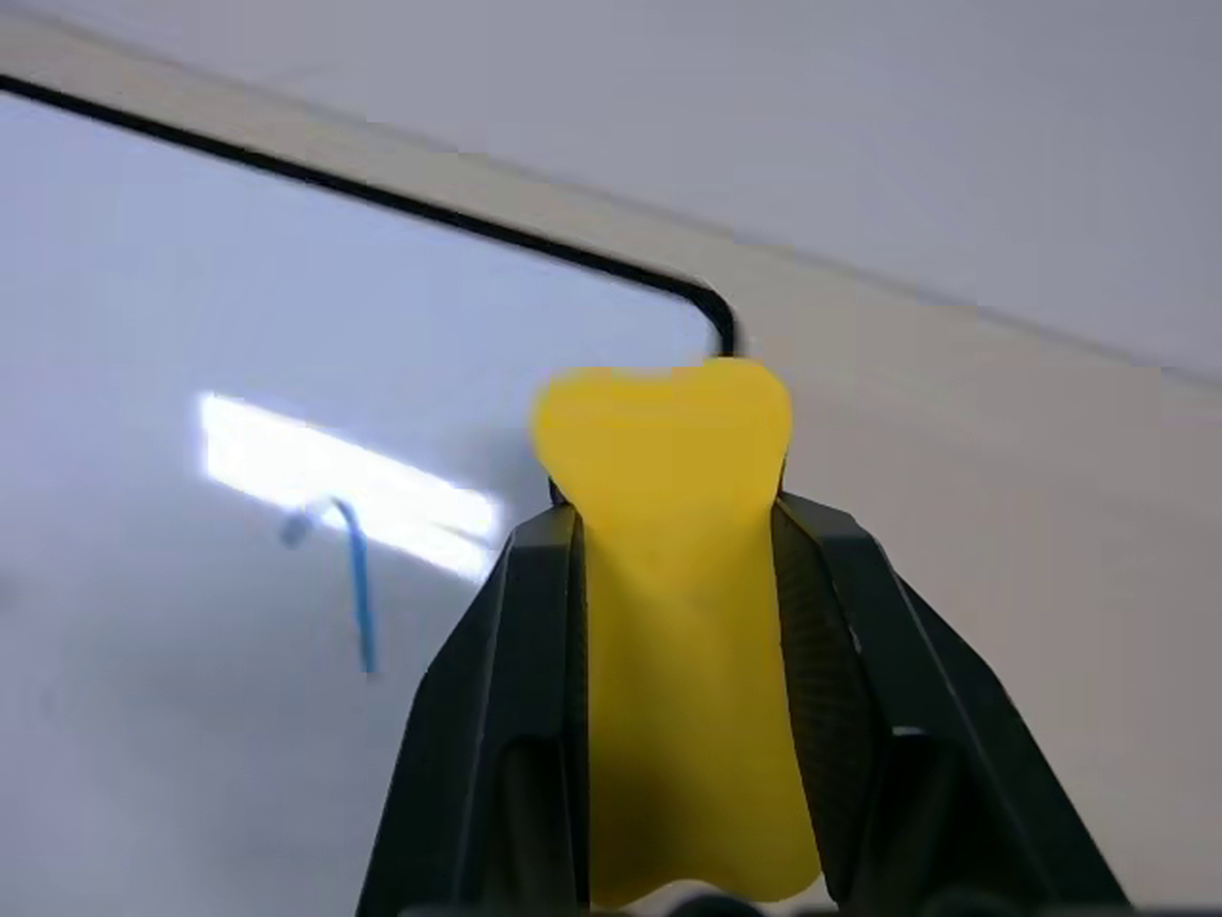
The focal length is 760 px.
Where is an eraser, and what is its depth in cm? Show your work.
Location: (678, 631)
Edge pixels: (658, 371), (690, 878)
Size in the image = sqrt((690 - 658)^2 + (878 - 371)^2) = 508 px
Actual size: about 6.3 cm
Distance from the camera = focal length * actual size / size in the image = 760 * 6.3 / 508 = 9.4 cm
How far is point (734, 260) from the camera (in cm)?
17.8
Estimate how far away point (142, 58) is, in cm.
18.7
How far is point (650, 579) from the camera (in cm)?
9.5
